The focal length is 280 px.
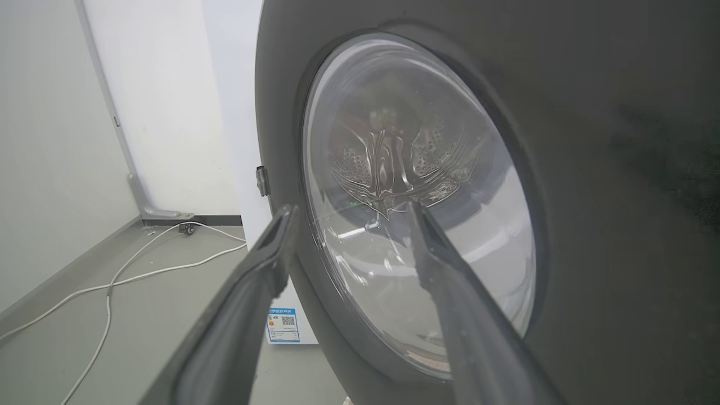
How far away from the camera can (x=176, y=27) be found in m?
0.871

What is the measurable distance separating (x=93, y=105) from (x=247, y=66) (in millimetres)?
918

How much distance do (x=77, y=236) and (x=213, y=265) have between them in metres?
0.429

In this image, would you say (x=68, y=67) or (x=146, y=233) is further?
(x=146, y=233)

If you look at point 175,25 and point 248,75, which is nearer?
point 248,75

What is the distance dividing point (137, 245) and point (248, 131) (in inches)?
38.61

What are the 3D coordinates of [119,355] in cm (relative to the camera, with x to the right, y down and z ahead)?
(-58.1, 39.6, 65.3)

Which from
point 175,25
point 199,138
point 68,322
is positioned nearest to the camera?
point 68,322

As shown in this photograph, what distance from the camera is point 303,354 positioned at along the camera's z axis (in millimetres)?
648

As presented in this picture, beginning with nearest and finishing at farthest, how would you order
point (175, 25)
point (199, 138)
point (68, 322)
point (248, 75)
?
point (248, 75)
point (68, 322)
point (175, 25)
point (199, 138)

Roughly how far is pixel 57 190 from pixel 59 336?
418 millimetres

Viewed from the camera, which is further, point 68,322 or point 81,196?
point 81,196

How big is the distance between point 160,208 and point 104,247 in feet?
0.799

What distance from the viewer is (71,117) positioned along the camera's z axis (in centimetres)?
83.8

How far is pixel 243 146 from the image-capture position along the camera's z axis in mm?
439

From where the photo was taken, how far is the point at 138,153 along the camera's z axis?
41.96 inches

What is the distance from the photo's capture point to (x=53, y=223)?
2.586 ft

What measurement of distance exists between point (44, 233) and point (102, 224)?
195 millimetres

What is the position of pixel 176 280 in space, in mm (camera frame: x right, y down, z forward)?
(-586, 281, 891)

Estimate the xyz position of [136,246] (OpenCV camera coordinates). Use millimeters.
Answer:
(-856, 203, 1062)

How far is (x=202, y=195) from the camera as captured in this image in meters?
1.138

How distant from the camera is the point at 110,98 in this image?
972 millimetres

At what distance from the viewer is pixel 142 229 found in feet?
3.769
